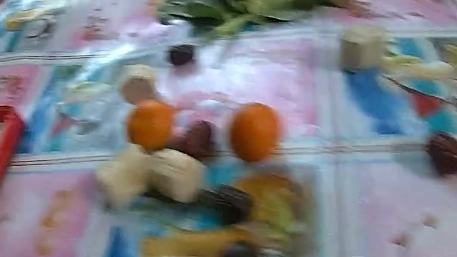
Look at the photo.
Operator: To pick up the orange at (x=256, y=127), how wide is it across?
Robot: About 1.1 inches
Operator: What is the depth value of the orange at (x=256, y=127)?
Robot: About 8.0 inches
